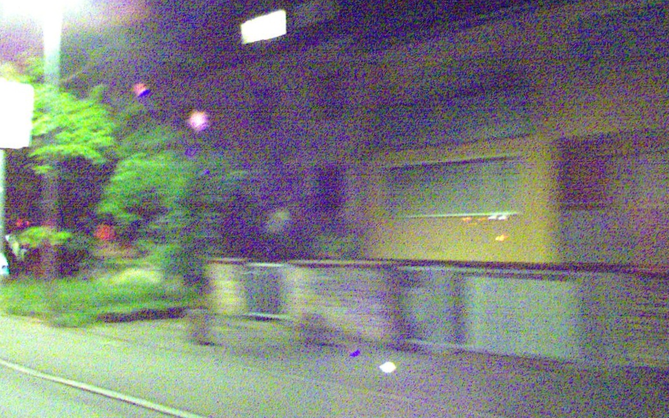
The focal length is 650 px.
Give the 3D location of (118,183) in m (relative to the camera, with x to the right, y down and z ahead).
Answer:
(-4.79, -0.56, 13.79)

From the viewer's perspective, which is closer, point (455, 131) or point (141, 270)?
point (141, 270)

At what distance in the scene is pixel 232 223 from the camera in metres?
13.6

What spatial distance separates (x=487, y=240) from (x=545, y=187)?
1705 mm

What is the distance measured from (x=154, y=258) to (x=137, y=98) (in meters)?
4.05

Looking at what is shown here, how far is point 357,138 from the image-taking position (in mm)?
18723

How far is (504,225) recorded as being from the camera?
49.4 feet

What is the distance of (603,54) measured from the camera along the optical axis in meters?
14.3

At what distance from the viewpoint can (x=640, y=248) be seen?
1342 cm

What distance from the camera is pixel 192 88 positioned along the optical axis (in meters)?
23.0

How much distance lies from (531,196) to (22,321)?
1067 centimetres

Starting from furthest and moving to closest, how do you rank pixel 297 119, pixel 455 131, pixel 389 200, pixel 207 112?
pixel 207 112 > pixel 297 119 > pixel 389 200 > pixel 455 131

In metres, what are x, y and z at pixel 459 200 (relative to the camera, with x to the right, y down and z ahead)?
(2.90, -0.18, 16.02)

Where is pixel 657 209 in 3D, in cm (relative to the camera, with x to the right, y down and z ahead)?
(607, 3, 1334)

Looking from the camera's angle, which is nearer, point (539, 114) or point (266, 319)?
point (266, 319)

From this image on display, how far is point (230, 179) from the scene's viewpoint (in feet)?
43.2

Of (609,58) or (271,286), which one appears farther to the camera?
(609,58)

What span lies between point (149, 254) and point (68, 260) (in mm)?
3124

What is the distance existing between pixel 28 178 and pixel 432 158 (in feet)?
33.4

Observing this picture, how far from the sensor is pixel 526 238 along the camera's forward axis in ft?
48.5

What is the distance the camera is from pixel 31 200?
15.4m

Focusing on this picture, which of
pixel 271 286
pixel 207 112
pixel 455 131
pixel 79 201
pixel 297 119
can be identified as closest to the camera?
pixel 271 286

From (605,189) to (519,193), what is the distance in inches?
70.4
